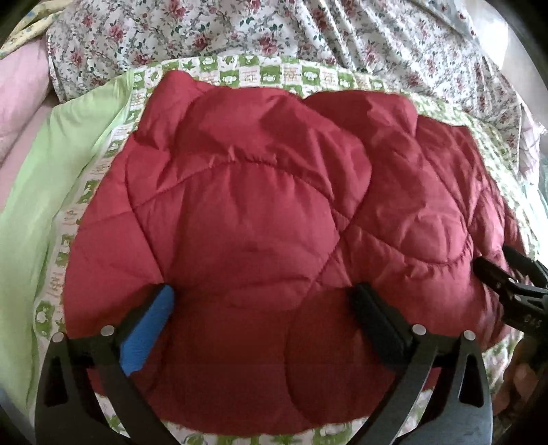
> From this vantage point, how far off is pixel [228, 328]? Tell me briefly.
The distance from the camera to pixel [228, 328] is 0.083 m.
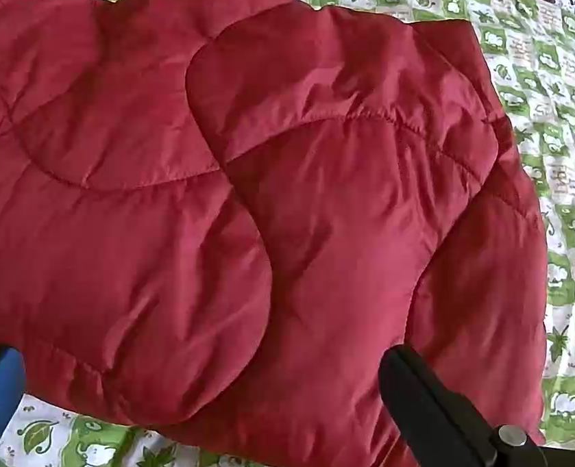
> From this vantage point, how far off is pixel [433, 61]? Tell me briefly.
The distance from the camera to pixel [433, 61] is 0.247 m.
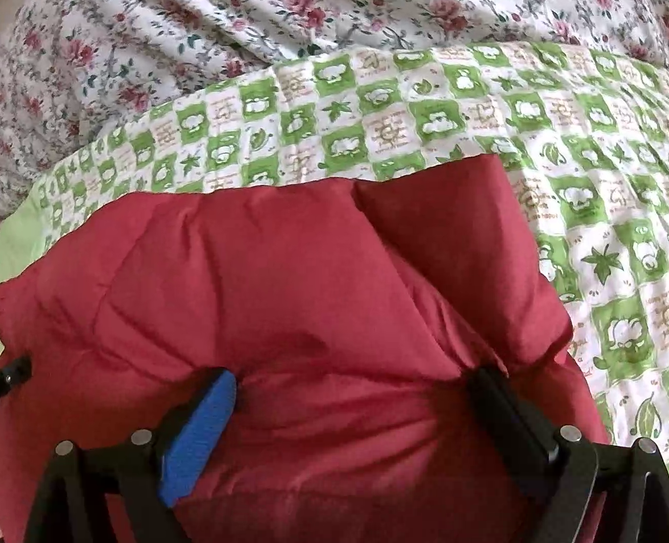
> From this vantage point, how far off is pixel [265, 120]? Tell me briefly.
The distance from the camera to pixel [265, 120] is 0.281 m.
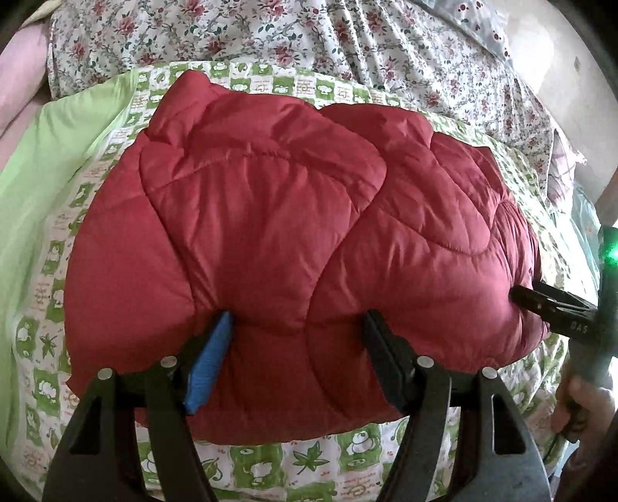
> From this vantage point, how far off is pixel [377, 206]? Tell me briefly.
The distance from the camera to pixel [377, 206] is 0.137 m.
